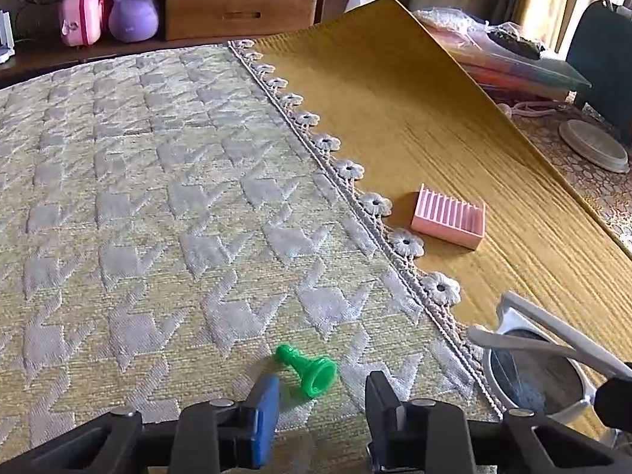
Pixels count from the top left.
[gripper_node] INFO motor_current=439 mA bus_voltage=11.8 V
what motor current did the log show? 439 mA
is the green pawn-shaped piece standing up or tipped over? tipped over on its side
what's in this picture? A gripper's view of a table covered with a patterned cloth and a mustard-coloured one, with a small green pawn-like piece, a pink ridged block and some clutter around the edges.
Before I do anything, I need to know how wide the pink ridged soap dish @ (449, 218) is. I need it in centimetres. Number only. 4
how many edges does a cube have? 12 edges
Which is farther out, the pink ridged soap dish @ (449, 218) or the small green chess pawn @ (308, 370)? pink ridged soap dish
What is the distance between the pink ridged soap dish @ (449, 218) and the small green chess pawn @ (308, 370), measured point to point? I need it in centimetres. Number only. 13
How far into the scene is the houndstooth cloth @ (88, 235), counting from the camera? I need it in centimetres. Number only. 22
